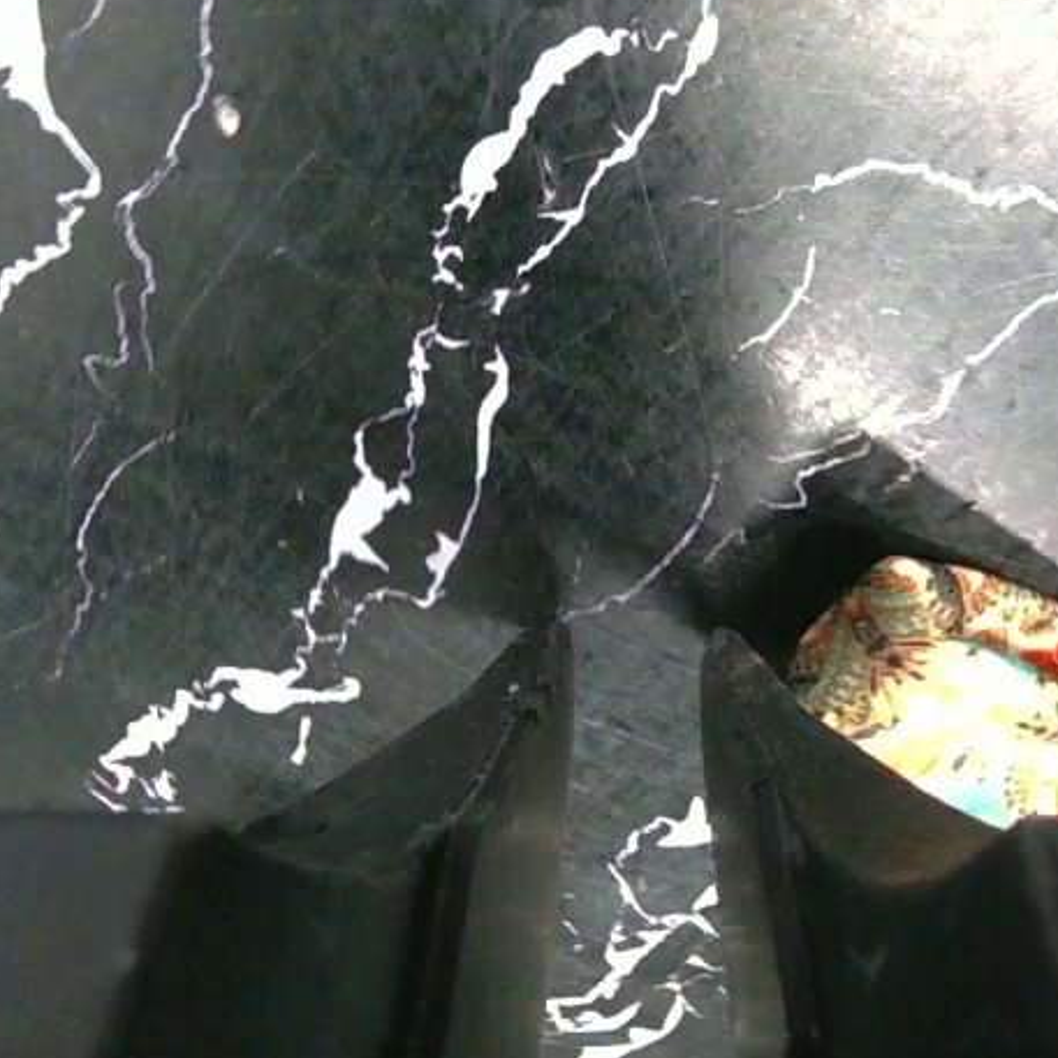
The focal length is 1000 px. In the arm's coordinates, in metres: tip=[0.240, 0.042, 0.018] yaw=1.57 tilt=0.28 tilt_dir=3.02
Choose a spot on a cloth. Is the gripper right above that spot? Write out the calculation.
Cloth: pixel (971, 679)
Going straight down, the gripper lands at: (631, 622)
Offset right in the image ≈ 0.049 m
Offset up in the image ≈ -0.002 m
Image right, in the arm's axes = (cos(yaw), sin(yaw)) = (cos(1.57), sin(1.57)) = (0.001, 1.000)
Image up, in the arm's axes = (-sin(yaw), cos(yaw)) = (-1.000, 0.001)
Move = offset right · image right + offset up · image up = 0.049 · (0.001, 1.000) + (-0.002) · (-1.000, 0.001) = (0.002, 0.049) m
Goal = tip + move = (0.240, 0.042) + (0.002, 0.049) = (0.242, 0.091) m
Distance to move = √(0.002² + 0.049²) = 0.049 m
Lined up (within 0.02 m)? 0.049 ≥ 0.02, so no
